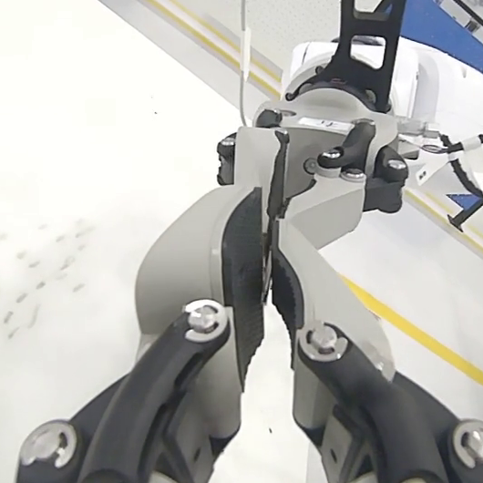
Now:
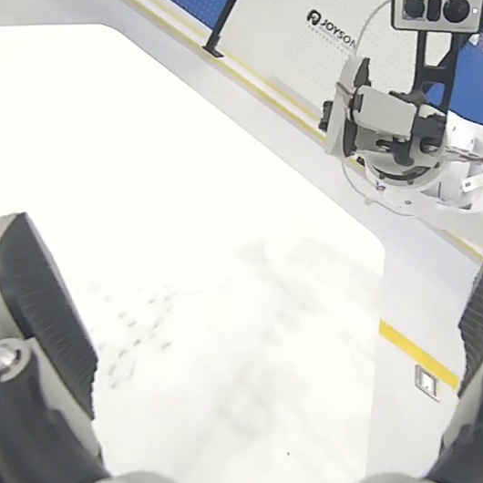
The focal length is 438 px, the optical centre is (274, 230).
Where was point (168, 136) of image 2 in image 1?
[80, 57]
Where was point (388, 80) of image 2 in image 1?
[328, 23]
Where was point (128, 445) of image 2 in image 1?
[31, 402]
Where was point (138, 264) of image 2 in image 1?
[42, 197]
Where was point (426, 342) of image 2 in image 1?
[367, 285]
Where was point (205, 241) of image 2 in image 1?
[126, 172]
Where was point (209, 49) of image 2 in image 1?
out of view
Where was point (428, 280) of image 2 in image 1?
[369, 226]
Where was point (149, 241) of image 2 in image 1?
[56, 170]
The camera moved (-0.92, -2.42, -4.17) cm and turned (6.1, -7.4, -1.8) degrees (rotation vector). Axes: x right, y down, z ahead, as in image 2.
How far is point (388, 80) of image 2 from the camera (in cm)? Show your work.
In image 1: (328, 23)
Lens distortion: small
Without the rotation = (328, 23) rotated by (-6.1, 7.4, 1.8) degrees = (389, 76)
Shift in y = 76 - 80 = -4 px, too small to triangulate
Depth: about 315.9 cm
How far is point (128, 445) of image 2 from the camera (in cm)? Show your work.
In image 1: (31, 402)
Lens distortion: too large to triangulate
Depth: about 26.6 cm
